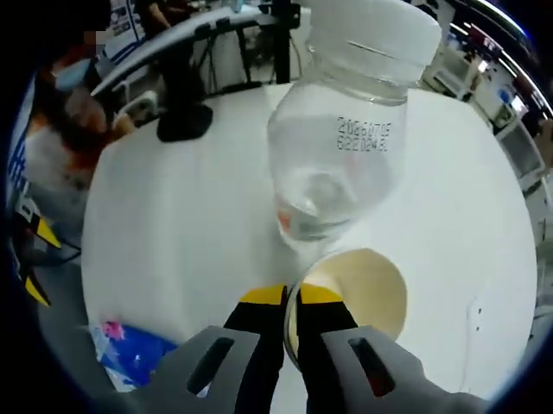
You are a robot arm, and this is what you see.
far object the spot at pixel [438, 247] vs the spot at pixel [168, 141] = The spot at pixel [168, 141].
depth of the spot at pixel [229, 113] = 24.4 cm.
the spot at pixel [257, 298] or the spot at pixel [275, 93] nearer camera = The spot at pixel [257, 298].
the spot at pixel [385, 231] depth value = 17.2 cm.
range to the spot at pixel [140, 185] = 19.7 cm.
the spot at pixel [385, 231] to the spot at pixel [257, 298] straight line = 14.9 cm.
estimated 3D distance, the spot at pixel [275, 93] to the spot at pixel [140, 185] = 25.1 cm.
